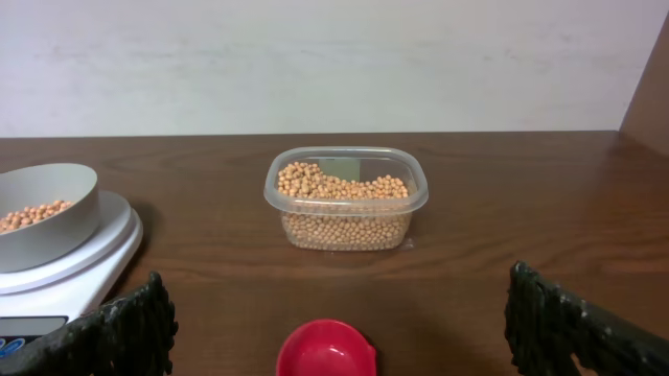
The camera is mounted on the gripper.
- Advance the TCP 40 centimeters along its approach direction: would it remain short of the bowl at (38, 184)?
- no
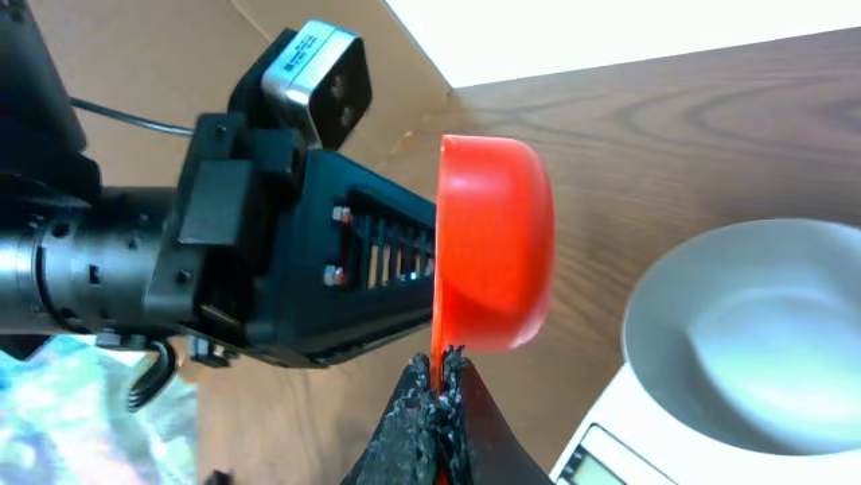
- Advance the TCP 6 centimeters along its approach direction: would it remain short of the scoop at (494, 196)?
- no
